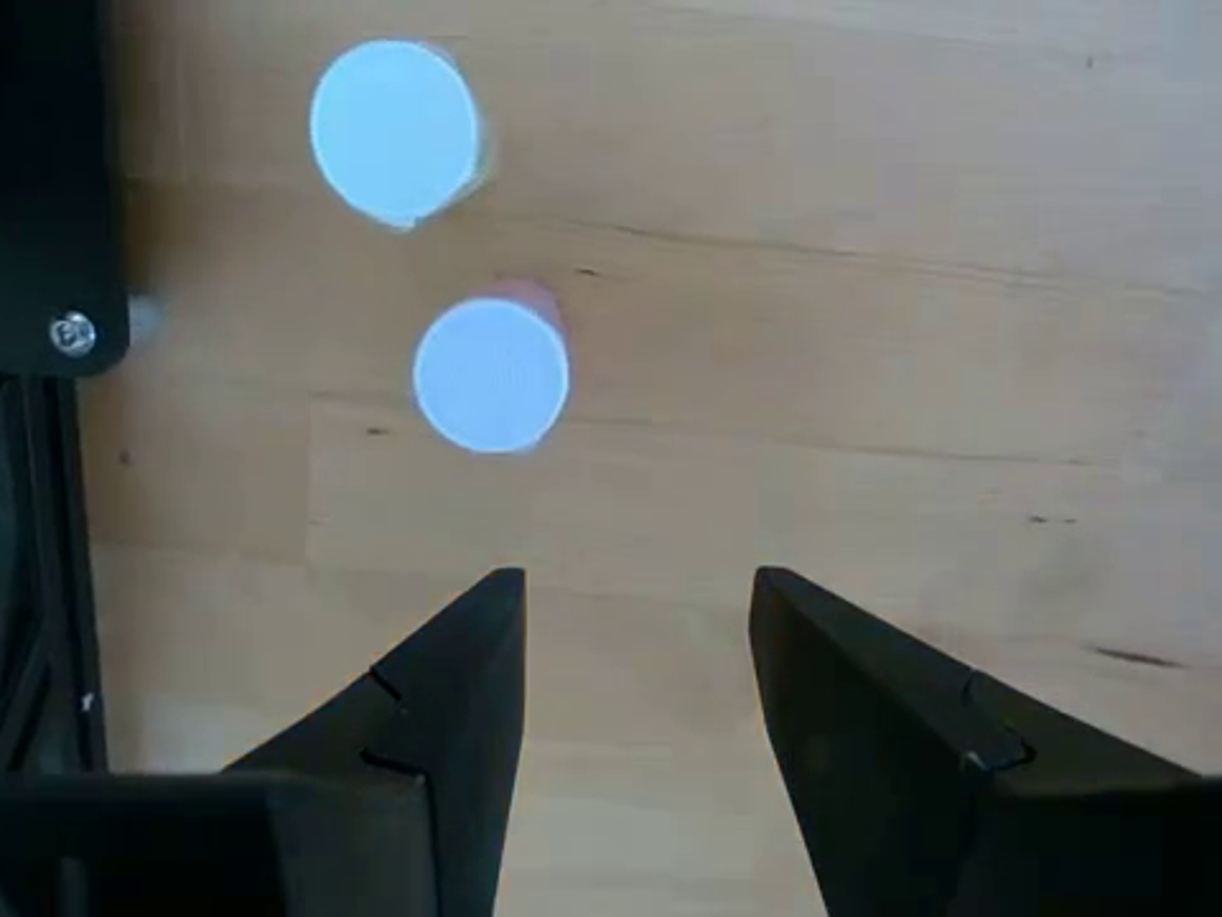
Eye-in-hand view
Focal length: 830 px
the white cap at (400, 141) grip opening (metres): 0.026
measured depth of the white cap at (400, 141) (metres): 0.129
